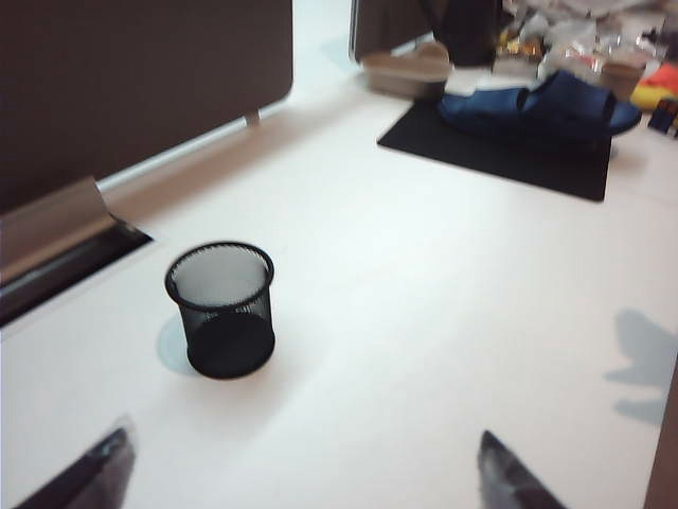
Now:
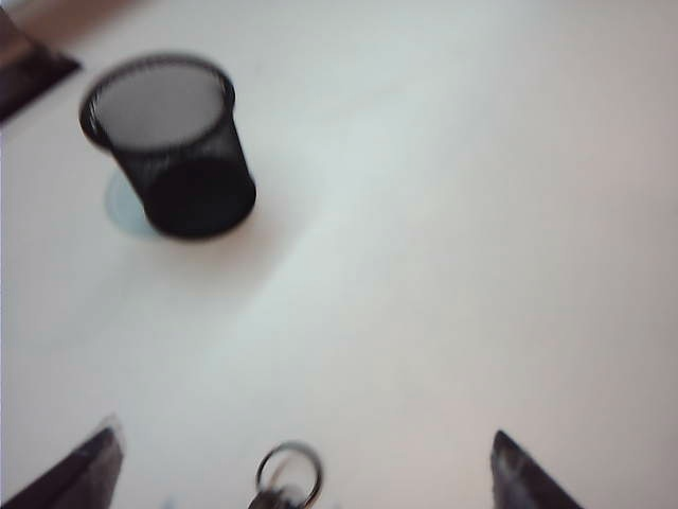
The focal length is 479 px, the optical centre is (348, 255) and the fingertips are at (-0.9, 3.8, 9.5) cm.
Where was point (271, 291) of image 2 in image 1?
[282, 420]
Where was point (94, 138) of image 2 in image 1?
[171, 295]
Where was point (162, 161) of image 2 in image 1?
[211, 314]
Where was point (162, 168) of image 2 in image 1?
[209, 318]
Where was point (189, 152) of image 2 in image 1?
[233, 309]
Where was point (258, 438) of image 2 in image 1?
out of view
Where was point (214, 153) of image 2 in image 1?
[251, 311]
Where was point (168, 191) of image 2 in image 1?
[210, 336]
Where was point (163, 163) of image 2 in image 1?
[212, 316]
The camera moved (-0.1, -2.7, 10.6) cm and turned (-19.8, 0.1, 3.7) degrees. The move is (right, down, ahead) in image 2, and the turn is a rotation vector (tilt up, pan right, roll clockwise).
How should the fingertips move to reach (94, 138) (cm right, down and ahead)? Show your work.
In image 1: (171, 295)
Lens distortion: small
With the camera's turn undone = (171, 295) rotated by (19.8, -0.1, -3.7) degrees = (163, 138)
Parallax in x = 163 − 94 = 69 px
Pixels from centre = 163 − 348 = -185 px
Depth = (focal length × move right − pixels from centre × move ahead) ÷ parallax = (479 × (-0.1) − (-185) × 10.6) ÷ 69 = (-47.9 − (-1961)) ÷ 69 = 1913.1 ÷ 69 = 27.7 cm
Right of the camera ≈ -14.5 cm
Down from the camera ≈ -6.7 cm
Offset = (right, down, depth) − fingertips = (-14.5, -6.7, 27.7) − (-0.9, 3.8, 9.5) = (-13.6, -10.5, 18.2) cm
Is that point where the fingertips would close? no
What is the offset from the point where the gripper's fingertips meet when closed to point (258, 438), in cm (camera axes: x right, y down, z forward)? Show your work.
In image 1: out of view, so can't triangulate
Depth ≈ 28.3 cm
Right of the camera = (x − centre x) × depth ÷ focal length = (258 − 348) × 28.3 ÷ 479 = -5.3 cm
Down from the camera = (y − centre y) × depth ÷ focal length = (438 − 255) × 28.3 ÷ 479 = 10.8 cm
Offset = (right, down, depth) − fingertips = (-5.3, 10.8, 28.3) − (-0.9, 3.8, 9.5) = (-4.4, 7.0, 18.8) cm
Is that point where the fingertips would close? no
